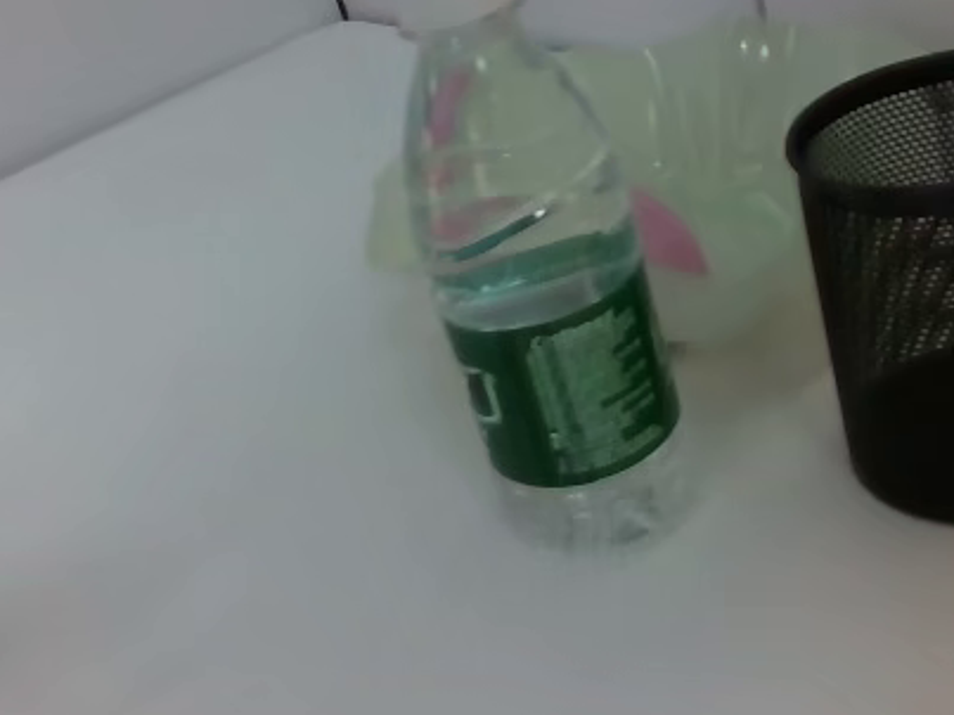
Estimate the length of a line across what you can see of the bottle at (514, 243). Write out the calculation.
Real span ≈ 5.5 cm
Edges: (430, 271), (628, 207)
Span in pixels = sqrt((628 - 430)^2 + (271 - 207)^2) = 208 px
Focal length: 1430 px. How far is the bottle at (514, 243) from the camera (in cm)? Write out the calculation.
Distance from the camera = focal length * real span / span in pixels = 1430 * 5.5 / 208 = 37.8 cm
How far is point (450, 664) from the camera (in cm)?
39.4
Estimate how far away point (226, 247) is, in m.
0.697
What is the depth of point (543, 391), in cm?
38.5
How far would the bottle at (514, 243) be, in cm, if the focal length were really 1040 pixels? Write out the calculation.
Distance from the camera = focal length * real span / span in pixels = 1040 * 5.5 / 208 = 27.5 cm
